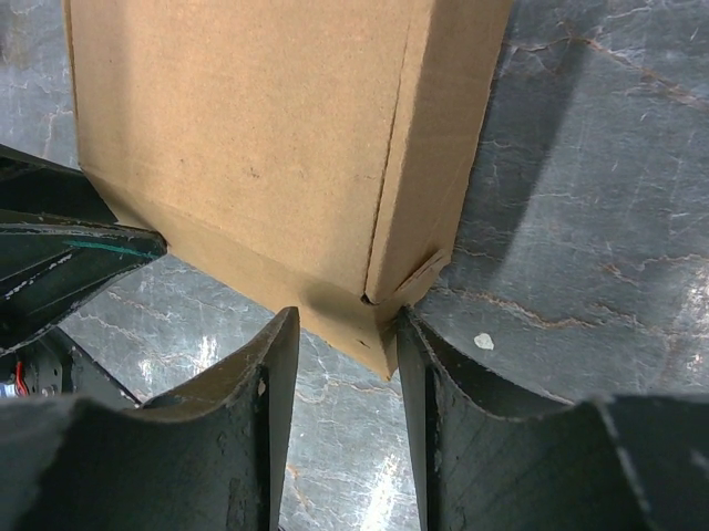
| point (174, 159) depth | 17 centimeters |
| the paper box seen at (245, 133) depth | 14 centimeters |
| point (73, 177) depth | 22 centimeters |
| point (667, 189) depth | 12 centimeters |
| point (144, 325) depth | 29 centimeters |
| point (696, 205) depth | 12 centimeters |
